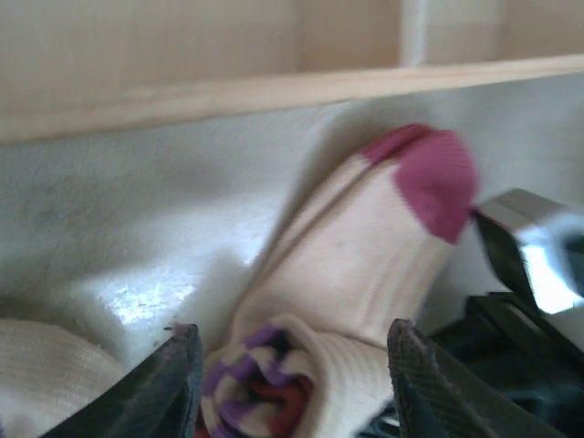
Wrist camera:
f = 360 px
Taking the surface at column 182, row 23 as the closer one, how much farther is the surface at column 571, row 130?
About 12.2 centimeters.
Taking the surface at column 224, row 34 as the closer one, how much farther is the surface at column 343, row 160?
About 3.5 centimeters.
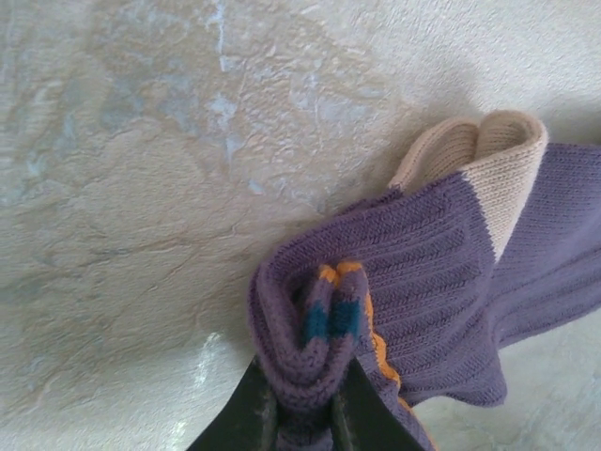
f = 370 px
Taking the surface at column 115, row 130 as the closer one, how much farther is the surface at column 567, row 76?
About 5.1 centimeters.
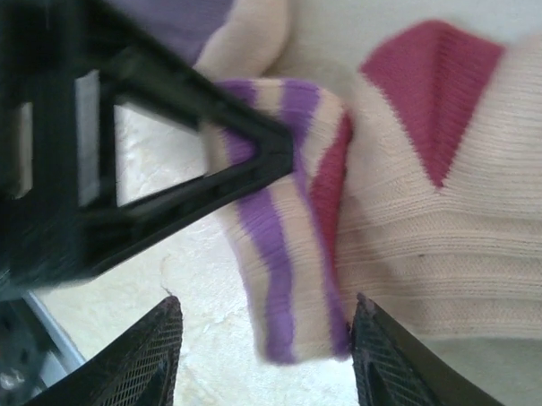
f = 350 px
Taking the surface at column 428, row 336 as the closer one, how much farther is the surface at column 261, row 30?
About 2.1 centimeters.
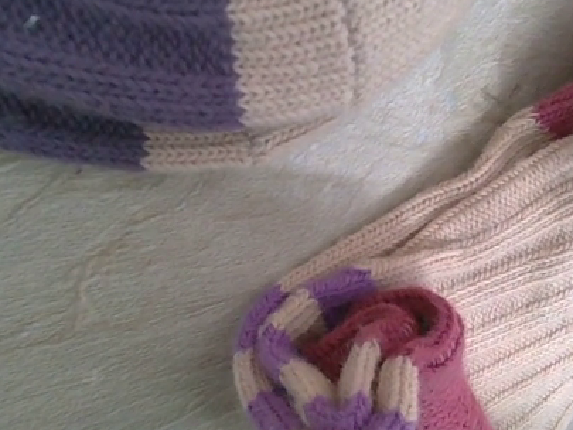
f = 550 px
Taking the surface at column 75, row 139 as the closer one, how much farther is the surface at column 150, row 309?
About 2.0 centimeters.
